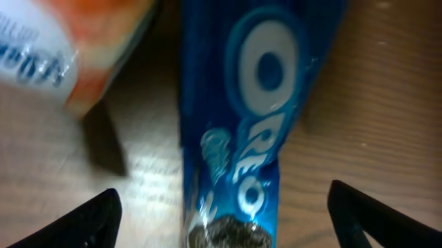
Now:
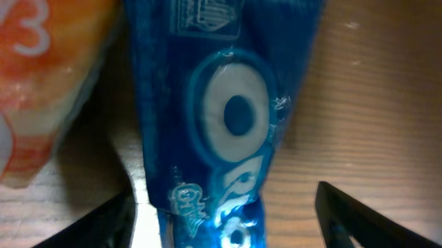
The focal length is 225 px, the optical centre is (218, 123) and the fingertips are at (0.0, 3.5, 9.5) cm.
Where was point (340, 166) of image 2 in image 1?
[355, 145]
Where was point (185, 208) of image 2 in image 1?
[211, 153]
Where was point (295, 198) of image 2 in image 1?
[308, 171]
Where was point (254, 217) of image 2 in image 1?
[269, 178]
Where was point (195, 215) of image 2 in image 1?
[219, 162]
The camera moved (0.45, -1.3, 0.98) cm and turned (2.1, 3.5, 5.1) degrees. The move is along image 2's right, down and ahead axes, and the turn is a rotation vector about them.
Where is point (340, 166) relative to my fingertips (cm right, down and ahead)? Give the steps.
In image 1: (355, 145)
Lens distortion: small
Corrected for the turn = (355, 145) rotated by (-2.1, -3.5, -5.1) degrees = (339, 141)
Parallax in y = 141 - 166 = -25 px
Pixels from centre = 141 - 123 = 18 px
Depth = (focal length · move down - pixels from centre · move ahead) / parallax = (225 · (-1.3) - 18 · 0.98) / (-25) = (-292.5 - 17.64) / (-25) = -310.14 / (-25) = 12.4 cm
Right of the camera = (x - centre x) · depth / focal length = (340 - 218) · 12.4 / 225 = 6.7 cm
Down from the camera = (y - centre y) · depth / focal length = (166 - 123) · 12.4 / 225 = 2.4 cm
Offset = (right, down, depth) - fingertips = (6.7, 2.4, 12.4) - (0.0, 3.5, 9.5) = (6.7, -1.1, 2.9) cm
Between the fingers? no
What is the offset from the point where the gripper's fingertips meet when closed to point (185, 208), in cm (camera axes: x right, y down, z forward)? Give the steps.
In image 1: (211, 153)
Lens distortion: small
Corrected for the turn = (211, 153) rotated by (-2.1, -3.5, -5.1) degrees = (200, 163)
Parallax in y = 163 - 208 = -45 px
Pixels from centre = 163 - 123 = 40 px
Depth = (focal length · move down - pixels from centre · move ahead) / parallax = (225 · (-1.3) - 40 · 0.98) / (-45) = (-292.5 - 39.2) / (-45) = -331.7 / (-45) = 7.4 cm
Right of the camera = (x - centre x) · depth / focal length = (185 - 218) · 7.4 / 225 = -1.1 cm
Down from the camera = (y - centre y) · depth / focal length = (208 - 123) · 7.4 / 225 = 2.8 cm
Offset = (right, down, depth) - fingertips = (-1.1, 2.8, 7.4) - (0.0, 3.5, 9.5) = (-1.1, -0.7, -2.1) cm
Between the fingers? maybe
